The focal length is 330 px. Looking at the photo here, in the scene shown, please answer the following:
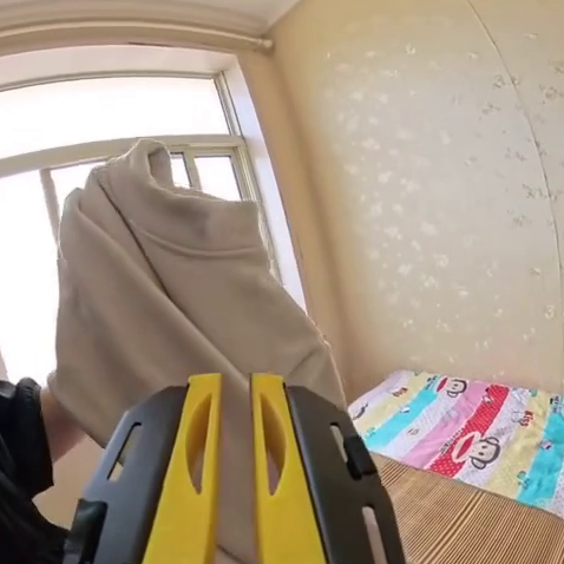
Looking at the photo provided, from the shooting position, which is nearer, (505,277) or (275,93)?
(505,277)

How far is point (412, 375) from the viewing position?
186.7cm

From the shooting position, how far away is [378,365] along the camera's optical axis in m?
2.12

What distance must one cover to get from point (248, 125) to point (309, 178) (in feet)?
1.80

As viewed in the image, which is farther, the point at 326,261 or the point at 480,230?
the point at 326,261

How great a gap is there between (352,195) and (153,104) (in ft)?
4.54

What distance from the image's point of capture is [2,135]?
1.39 meters

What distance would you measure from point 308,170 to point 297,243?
0.55 metres

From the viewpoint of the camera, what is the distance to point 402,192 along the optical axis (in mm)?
1845

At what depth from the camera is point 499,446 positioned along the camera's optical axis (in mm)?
1025

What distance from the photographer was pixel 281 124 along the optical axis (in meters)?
2.24

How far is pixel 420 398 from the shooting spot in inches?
61.92

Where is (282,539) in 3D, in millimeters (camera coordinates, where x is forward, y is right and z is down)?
(54, 2, 52)

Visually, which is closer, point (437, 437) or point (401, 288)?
point (437, 437)

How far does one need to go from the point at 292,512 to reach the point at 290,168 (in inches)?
90.55

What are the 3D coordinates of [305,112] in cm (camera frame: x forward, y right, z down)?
(222.7, 18.8, -117.9)

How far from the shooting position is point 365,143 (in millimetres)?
1961

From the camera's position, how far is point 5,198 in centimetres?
138.0

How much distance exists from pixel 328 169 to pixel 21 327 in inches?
80.41

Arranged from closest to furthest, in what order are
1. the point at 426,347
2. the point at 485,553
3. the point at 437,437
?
the point at 485,553, the point at 437,437, the point at 426,347

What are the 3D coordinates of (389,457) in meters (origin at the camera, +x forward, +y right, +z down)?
(1.131, 0.446, 0.644)

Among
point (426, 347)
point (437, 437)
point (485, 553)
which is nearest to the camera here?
point (485, 553)

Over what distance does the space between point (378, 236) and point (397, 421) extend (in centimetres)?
108.9
